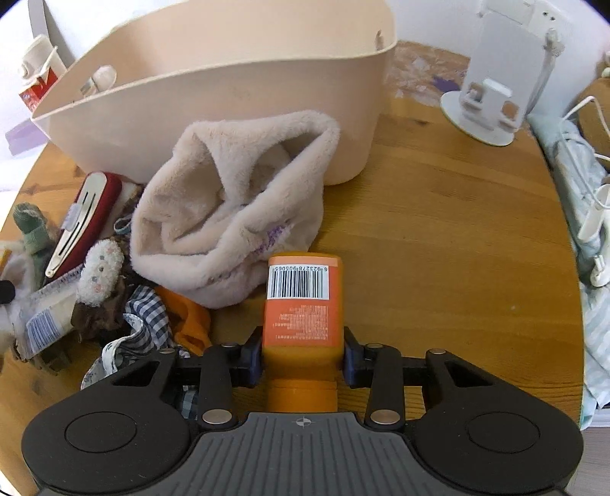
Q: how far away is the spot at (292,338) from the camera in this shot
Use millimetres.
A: 99 mm
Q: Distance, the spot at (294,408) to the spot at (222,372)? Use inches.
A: 1.6 in
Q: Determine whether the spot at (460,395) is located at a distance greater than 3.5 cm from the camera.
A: yes
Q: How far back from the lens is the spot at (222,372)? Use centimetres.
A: 7.3 cm
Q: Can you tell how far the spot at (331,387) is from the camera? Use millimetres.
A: 97 mm
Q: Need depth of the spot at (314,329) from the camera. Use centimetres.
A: 10.0 cm
